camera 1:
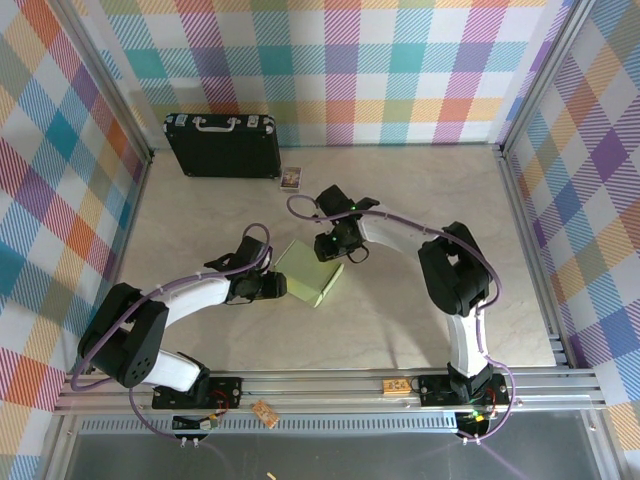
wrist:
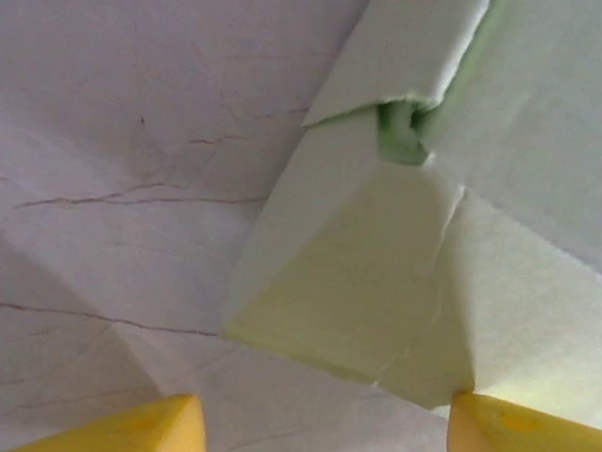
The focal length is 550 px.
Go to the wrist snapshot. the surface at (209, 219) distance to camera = 9 cm
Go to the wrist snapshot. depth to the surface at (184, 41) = 9 cm
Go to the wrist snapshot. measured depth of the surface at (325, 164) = 7 cm
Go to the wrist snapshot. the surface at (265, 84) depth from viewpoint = 9 cm
